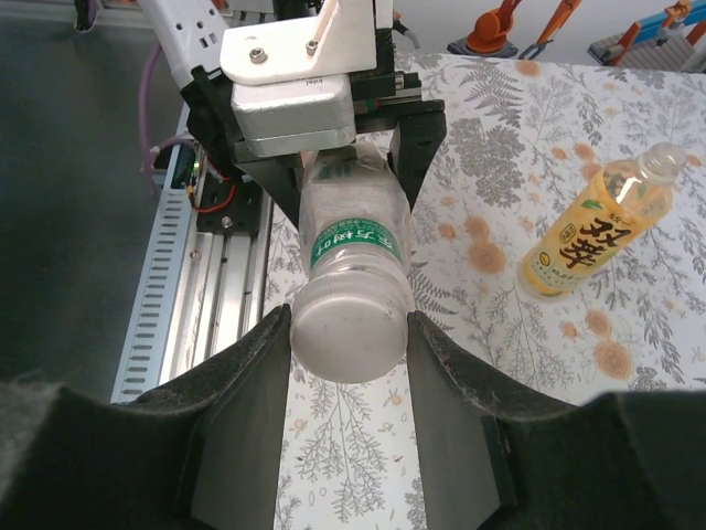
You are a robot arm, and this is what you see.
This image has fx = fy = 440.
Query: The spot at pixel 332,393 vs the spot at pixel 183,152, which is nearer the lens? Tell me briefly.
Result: The spot at pixel 332,393, it seems.
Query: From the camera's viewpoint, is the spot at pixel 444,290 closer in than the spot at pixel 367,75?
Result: no
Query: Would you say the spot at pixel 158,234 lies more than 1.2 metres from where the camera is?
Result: no
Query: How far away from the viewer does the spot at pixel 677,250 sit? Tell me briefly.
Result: 0.54 metres from the camera.
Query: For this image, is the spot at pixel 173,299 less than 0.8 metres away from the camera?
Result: yes
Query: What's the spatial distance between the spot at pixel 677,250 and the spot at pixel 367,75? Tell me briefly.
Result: Around 0.57 metres, point to point.
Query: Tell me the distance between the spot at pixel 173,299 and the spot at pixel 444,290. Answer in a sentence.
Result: The distance is about 0.29 metres.
